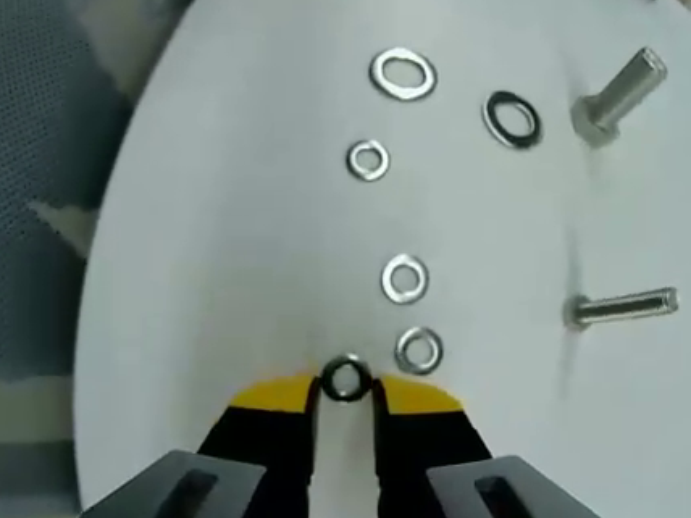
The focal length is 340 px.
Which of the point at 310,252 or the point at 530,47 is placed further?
the point at 530,47

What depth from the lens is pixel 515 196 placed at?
0.14 meters

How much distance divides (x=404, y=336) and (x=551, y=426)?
88 millimetres

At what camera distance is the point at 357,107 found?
0.15m

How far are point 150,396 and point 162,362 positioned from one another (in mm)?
17

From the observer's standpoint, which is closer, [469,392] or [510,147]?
[469,392]

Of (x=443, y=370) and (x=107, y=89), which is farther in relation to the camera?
(x=107, y=89)

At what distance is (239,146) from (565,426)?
8.01 inches

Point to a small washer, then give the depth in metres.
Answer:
(344,381), 0.127 metres

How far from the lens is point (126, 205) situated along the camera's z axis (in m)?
0.14

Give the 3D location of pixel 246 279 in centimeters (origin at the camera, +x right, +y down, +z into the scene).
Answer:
(-4.0, 0.9, 13.3)

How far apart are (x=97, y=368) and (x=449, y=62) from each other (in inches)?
9.32

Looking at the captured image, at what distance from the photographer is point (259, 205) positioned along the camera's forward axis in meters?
0.14

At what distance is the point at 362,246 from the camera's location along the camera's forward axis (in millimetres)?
137

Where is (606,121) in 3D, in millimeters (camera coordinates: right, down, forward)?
(144, -70, 136)

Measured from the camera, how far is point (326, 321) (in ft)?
0.43

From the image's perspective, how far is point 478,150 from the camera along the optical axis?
147 millimetres

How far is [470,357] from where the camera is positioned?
0.13m
